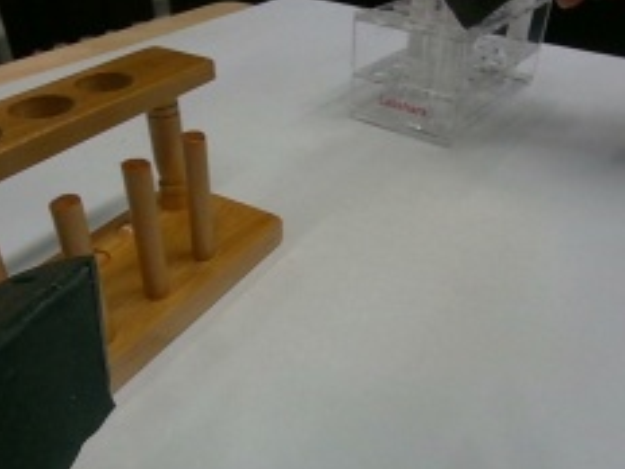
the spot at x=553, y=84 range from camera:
19.1 inches
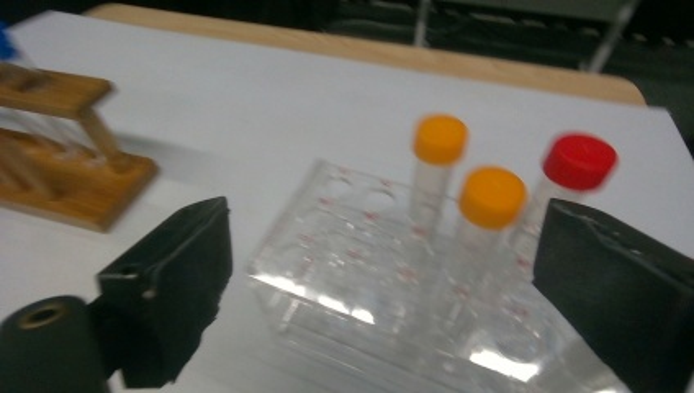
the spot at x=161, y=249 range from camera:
2.5 inches
